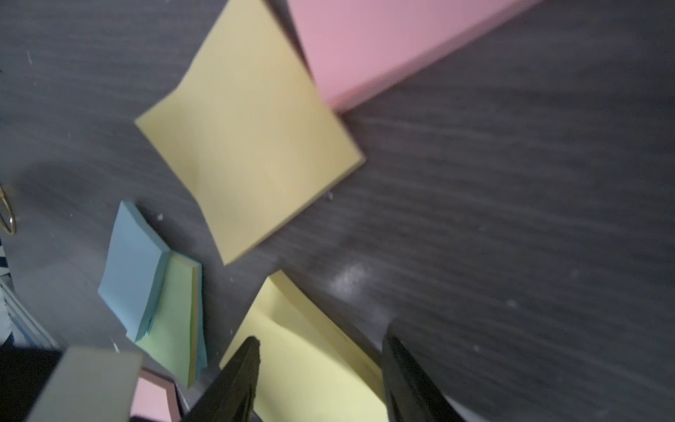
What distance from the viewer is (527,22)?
5.9cm

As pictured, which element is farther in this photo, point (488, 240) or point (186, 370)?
point (186, 370)

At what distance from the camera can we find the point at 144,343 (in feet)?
0.556

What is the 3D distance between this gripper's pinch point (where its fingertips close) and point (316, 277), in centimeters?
2.6

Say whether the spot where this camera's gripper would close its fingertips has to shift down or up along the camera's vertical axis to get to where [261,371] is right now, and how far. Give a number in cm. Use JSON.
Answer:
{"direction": "down", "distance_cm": 2.4}

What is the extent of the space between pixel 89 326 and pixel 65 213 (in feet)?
0.391

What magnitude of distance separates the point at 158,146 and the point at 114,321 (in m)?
0.200

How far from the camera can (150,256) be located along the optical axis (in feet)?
0.468

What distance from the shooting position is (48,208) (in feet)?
0.757

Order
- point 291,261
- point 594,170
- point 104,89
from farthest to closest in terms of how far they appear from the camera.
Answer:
point 104,89
point 291,261
point 594,170

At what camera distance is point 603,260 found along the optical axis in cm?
6.2

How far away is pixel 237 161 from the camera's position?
0.314ft

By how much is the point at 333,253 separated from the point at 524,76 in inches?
3.05

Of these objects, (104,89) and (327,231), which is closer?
(327,231)

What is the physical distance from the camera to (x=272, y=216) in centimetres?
9.3

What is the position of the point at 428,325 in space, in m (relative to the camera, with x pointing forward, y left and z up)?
(0.086, -0.038, -0.038)

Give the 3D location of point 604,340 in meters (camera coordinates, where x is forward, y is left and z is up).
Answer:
(0.065, -0.077, -0.032)

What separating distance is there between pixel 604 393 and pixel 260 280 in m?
0.125

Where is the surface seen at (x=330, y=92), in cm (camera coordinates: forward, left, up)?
(6.8, -0.2, 3.2)

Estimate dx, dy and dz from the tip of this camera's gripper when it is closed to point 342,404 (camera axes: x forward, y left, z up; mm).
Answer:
(6, -7, -25)

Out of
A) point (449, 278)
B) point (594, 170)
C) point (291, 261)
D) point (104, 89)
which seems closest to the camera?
point (594, 170)

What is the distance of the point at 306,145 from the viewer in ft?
0.268

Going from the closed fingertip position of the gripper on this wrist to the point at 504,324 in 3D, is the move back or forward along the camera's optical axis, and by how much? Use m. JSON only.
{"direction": "back", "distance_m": 0.020}

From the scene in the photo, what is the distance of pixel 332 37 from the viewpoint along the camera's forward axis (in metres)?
0.065

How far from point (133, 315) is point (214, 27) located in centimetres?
16.9

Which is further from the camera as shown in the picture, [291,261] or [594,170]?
[291,261]

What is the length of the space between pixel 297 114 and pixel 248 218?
4.4cm
